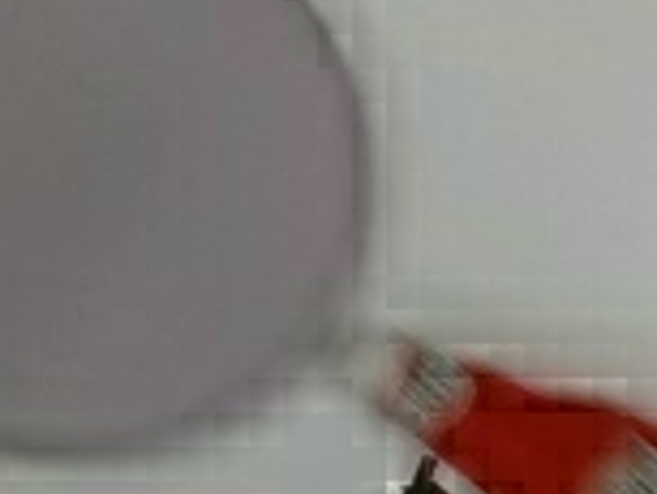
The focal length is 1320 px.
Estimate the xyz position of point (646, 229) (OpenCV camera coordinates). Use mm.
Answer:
(140, -8, 577)

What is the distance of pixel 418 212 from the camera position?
22.55 inches

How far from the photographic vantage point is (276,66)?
0.570 m

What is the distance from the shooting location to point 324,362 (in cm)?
57.2

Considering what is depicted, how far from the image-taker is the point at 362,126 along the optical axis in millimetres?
574

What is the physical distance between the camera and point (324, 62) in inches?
22.58

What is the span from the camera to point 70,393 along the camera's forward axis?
0.565m

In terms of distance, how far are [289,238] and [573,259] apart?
12.4 cm

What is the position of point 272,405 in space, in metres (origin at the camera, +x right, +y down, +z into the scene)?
(-0.024, 0.069, 0.571)

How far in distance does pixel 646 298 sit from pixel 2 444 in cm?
28.4

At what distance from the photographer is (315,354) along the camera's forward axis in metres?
0.572

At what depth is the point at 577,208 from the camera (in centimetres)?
57.6

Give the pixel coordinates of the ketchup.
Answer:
(611, 491)

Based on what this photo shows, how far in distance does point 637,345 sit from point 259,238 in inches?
6.75
